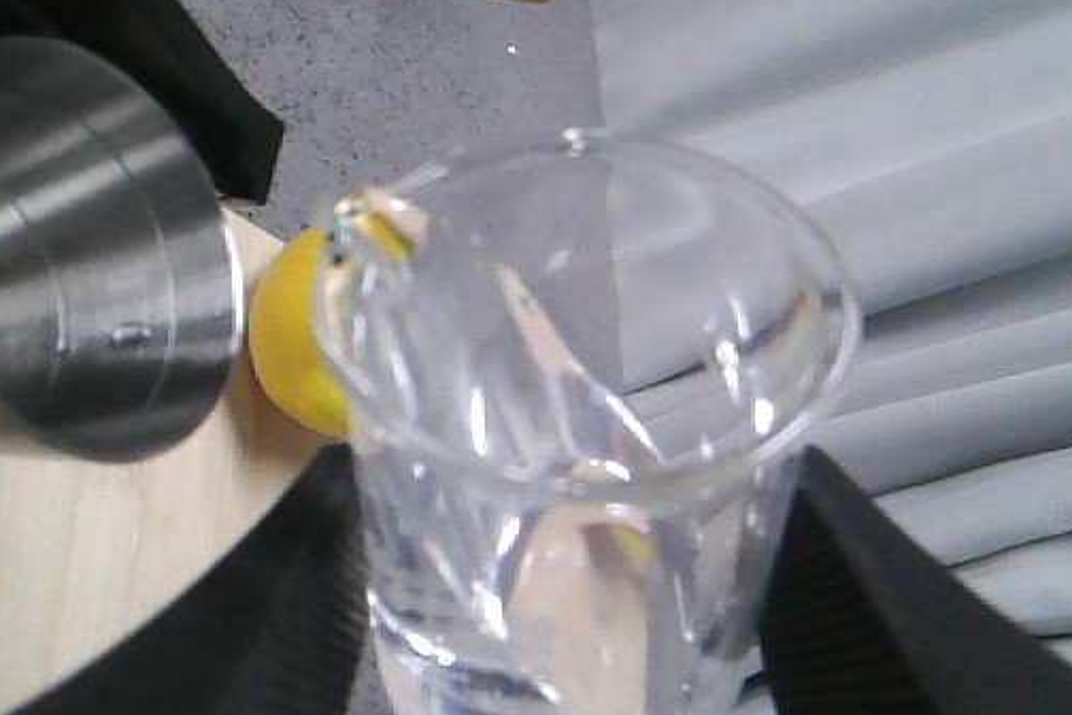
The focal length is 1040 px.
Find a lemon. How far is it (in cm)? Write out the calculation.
Pixel: (296, 377)
Edge pixels: (281, 252), (305, 425)
Span in pixels = sqrt((305 - 281)^2 + (425 - 252)^2) = 175 px
True span: about 5.6 cm
Depth = focal length * true span / span in pixels = 1040 * 5.6 / 175 = 33.3 cm
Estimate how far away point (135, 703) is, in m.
0.069
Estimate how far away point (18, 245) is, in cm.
14.7
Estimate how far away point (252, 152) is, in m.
0.212
